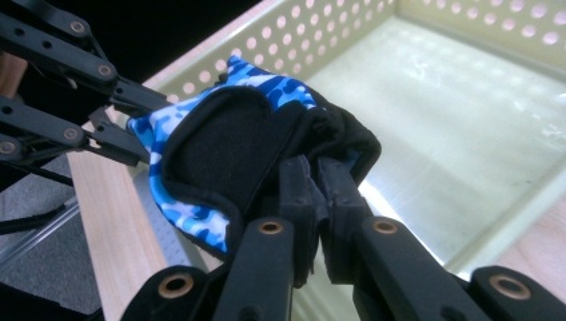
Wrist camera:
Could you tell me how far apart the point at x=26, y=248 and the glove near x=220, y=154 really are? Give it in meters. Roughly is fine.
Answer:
I get 1.52 meters.
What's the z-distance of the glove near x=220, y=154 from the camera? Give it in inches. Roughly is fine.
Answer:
Looks like 5 inches.
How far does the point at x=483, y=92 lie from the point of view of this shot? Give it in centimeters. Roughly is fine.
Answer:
Depth: 23 centimeters.
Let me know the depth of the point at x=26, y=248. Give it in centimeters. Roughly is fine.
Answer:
The camera is 118 centimeters from the point at x=26, y=248.
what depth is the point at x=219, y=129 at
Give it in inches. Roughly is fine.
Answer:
The depth is 4 inches.
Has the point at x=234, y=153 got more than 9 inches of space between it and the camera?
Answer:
no
